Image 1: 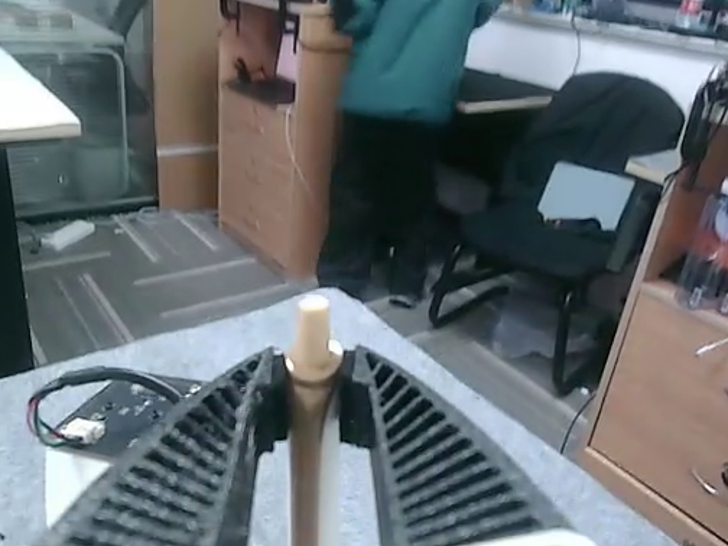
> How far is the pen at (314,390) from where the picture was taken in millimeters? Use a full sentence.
The z-distance from the camera to the pen at (314,390) is 133 mm.
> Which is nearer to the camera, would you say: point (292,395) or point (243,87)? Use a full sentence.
Weighing point (292,395) against point (243,87) for camera distance, the nearer is point (292,395).
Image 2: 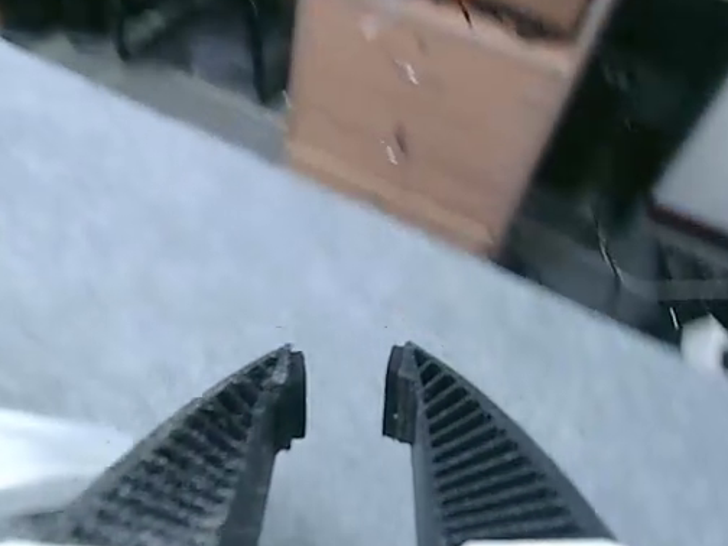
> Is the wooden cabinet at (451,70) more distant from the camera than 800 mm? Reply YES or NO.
YES
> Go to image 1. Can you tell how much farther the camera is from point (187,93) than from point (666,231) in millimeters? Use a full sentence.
Relative to point (666,231), point (187,93) is further back by 1291 mm.
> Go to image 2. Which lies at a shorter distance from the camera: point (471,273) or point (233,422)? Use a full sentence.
Looking at point (471,273) and point (233,422), the camera sits closer to point (233,422).
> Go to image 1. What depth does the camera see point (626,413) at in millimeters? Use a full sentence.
Point (626,413) is at a depth of 1355 mm.
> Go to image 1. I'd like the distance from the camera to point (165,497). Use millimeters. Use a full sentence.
The camera is separated from point (165,497) by 91 mm.
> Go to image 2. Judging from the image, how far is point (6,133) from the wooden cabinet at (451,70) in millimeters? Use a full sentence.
distance from point (6,133) to the wooden cabinet at (451,70) is roughly 852 mm
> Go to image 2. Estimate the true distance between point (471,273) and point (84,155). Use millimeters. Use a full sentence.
The real-world distance between point (471,273) and point (84,155) is approximately 337 mm.
